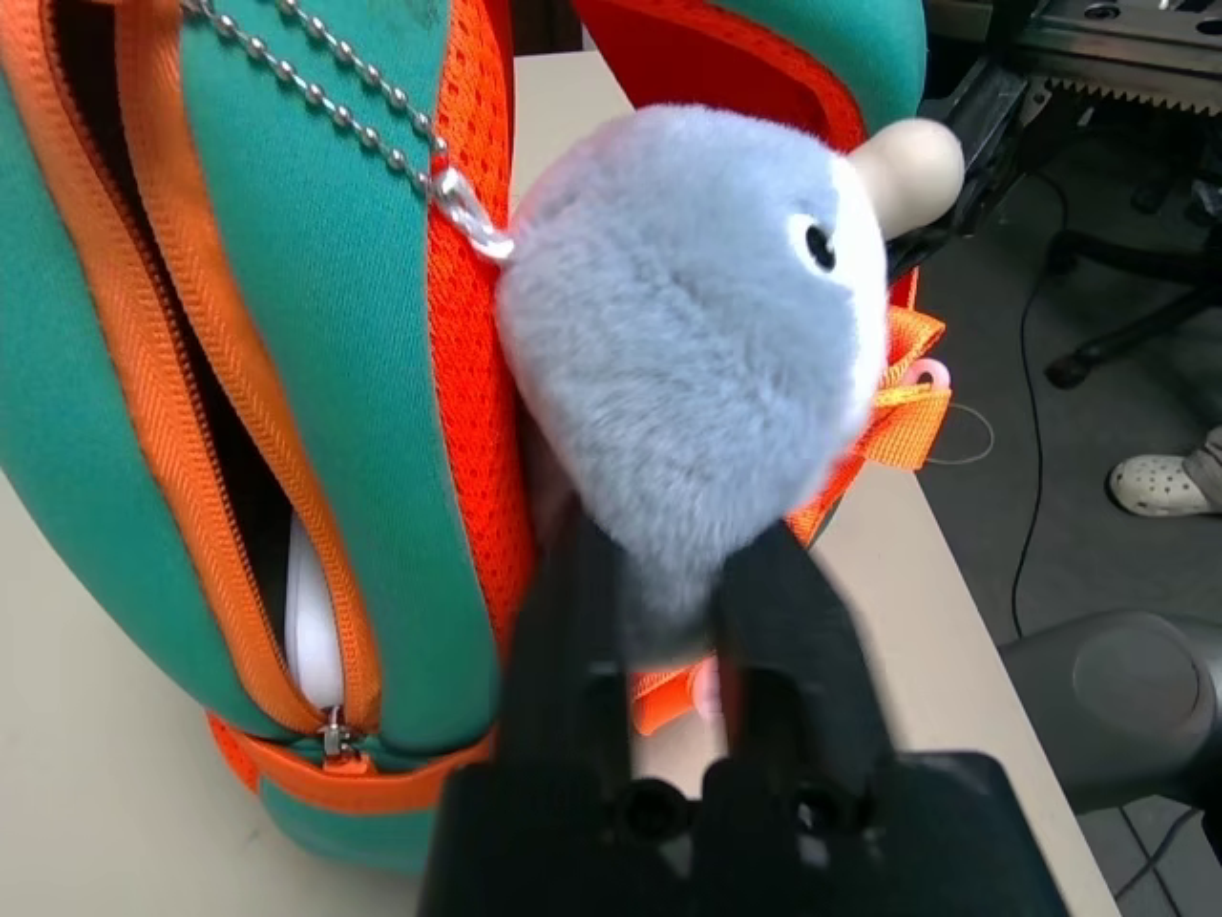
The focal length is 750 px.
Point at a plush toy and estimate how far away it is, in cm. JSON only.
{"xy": [688, 325], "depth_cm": 10.0}
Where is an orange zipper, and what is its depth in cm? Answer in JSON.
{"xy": [228, 478], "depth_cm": 11.9}
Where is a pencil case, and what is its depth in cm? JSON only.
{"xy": [310, 621], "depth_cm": 13.4}
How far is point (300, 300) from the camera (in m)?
0.10
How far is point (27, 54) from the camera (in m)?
0.09
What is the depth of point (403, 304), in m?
0.10
